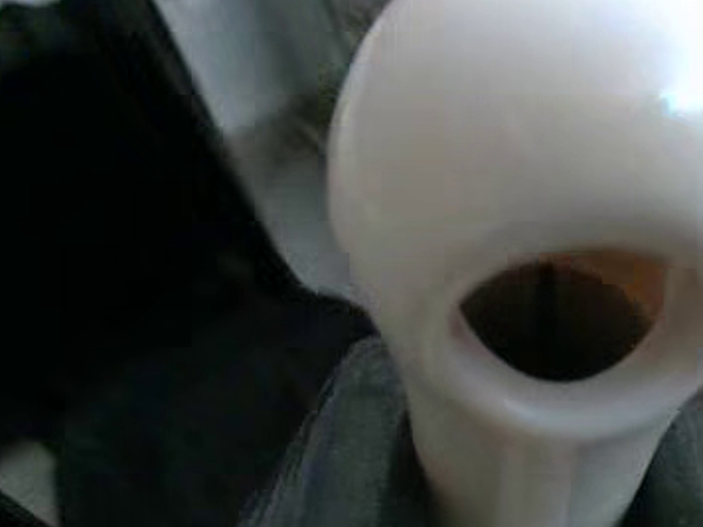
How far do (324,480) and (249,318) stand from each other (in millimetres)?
874

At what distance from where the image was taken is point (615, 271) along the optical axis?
61 millimetres

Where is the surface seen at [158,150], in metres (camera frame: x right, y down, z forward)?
(-0.190, -0.111, 0.841)

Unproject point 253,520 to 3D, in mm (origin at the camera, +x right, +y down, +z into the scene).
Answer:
(-8, 21, 66)

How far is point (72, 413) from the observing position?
0.912 metres

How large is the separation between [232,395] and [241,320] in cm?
10.4

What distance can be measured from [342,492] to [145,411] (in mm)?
858

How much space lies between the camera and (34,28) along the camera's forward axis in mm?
591

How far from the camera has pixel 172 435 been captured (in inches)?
33.48

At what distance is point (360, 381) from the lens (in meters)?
0.078

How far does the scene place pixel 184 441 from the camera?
0.840m

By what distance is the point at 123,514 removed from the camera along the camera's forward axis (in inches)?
31.85

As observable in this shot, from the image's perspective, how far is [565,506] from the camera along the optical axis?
2.48 inches

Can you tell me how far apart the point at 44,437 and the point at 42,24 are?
55.6cm

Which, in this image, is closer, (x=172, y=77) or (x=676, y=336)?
(x=676, y=336)

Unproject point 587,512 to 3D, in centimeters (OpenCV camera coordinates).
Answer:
(2.0, 2.1, 6.4)

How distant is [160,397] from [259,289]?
162 millimetres

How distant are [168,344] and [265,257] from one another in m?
0.150

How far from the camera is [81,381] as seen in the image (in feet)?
3.073

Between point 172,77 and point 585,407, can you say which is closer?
point 585,407
